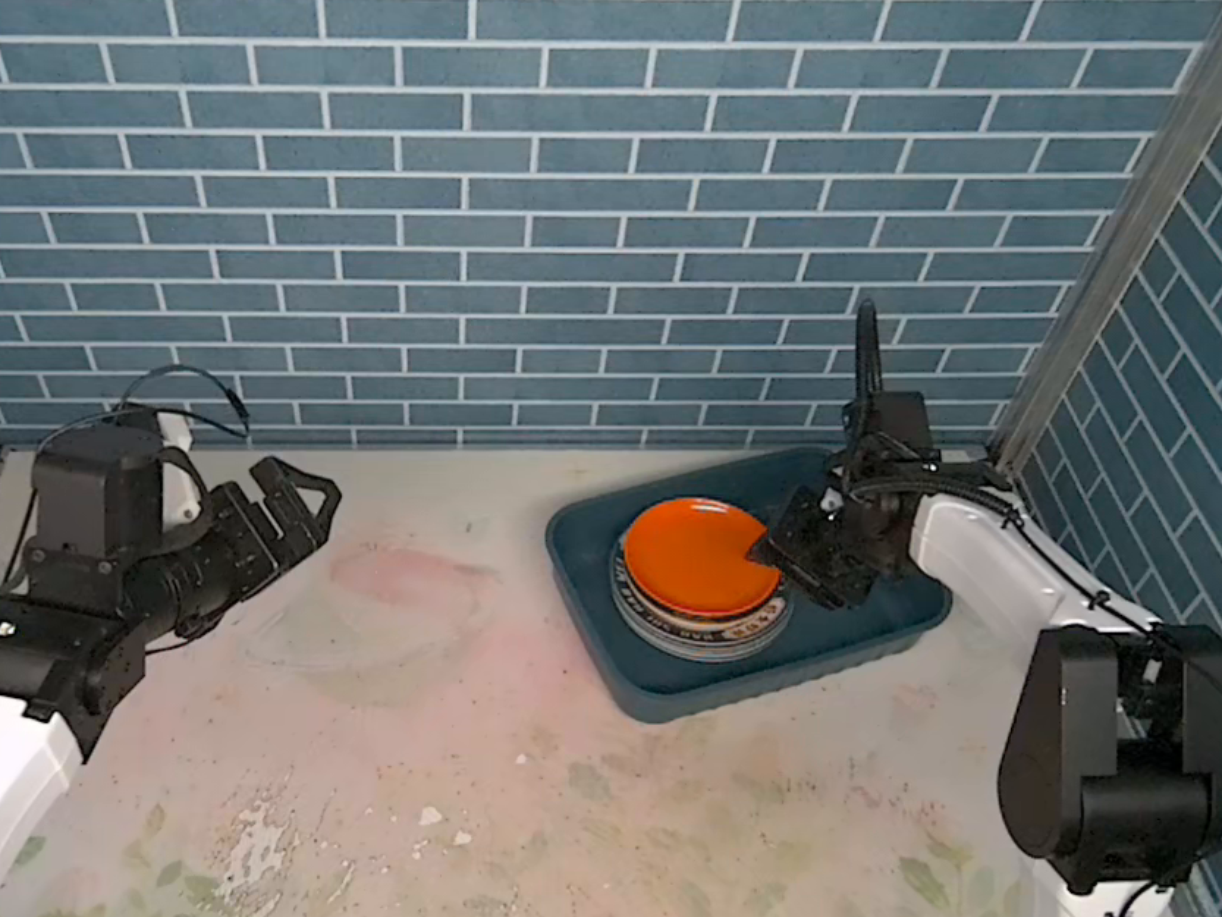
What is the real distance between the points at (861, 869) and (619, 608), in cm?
31.9
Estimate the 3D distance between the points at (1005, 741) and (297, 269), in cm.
78.8
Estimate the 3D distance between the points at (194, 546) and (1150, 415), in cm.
92.8
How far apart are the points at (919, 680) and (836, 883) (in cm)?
23.9
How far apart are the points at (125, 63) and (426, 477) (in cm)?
51.5
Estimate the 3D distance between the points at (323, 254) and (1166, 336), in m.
0.809
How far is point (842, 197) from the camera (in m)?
1.037
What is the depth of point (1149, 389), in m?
1.039
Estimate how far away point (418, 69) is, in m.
0.940
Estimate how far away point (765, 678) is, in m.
1.008
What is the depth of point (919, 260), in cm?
109.7
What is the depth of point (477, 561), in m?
1.154
